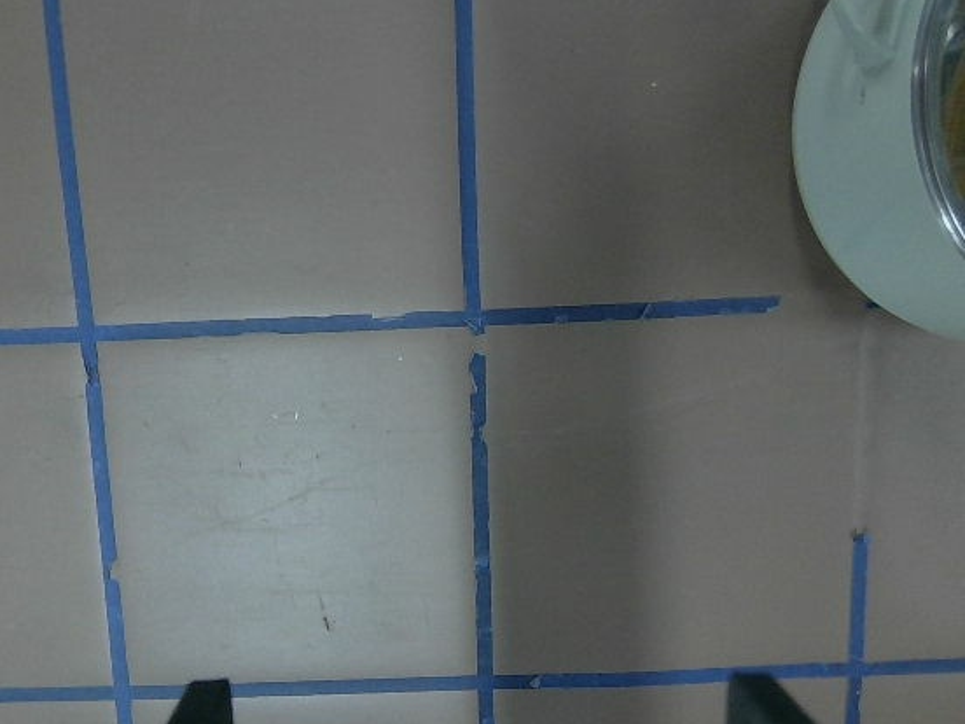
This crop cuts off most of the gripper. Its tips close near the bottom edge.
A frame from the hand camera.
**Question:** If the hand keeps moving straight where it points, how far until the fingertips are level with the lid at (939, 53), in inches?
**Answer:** 8.1 inches

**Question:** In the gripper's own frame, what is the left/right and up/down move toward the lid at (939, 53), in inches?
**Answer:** 8.5 inches right, then 7.4 inches up

